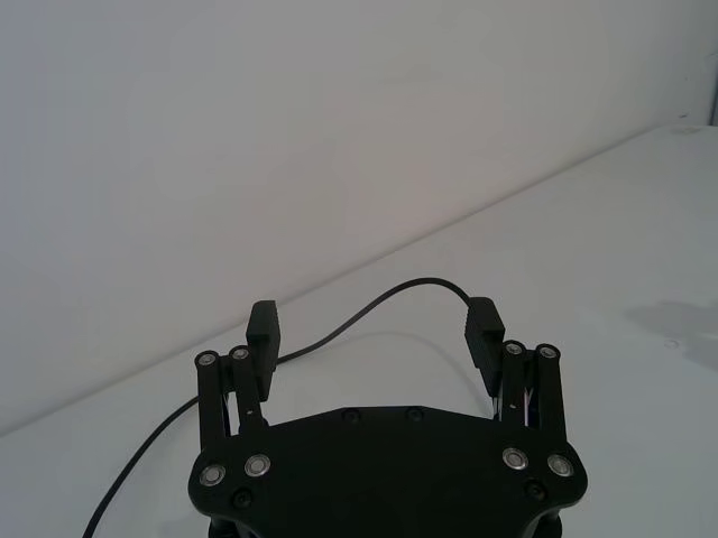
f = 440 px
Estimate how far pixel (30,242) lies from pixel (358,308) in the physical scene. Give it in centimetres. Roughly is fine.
27 centimetres
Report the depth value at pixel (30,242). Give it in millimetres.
322 millimetres
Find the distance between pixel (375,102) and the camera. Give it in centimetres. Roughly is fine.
42 centimetres
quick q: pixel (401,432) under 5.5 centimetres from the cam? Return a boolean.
false
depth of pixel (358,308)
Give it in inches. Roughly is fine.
16 inches
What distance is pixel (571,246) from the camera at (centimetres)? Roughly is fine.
44 centimetres
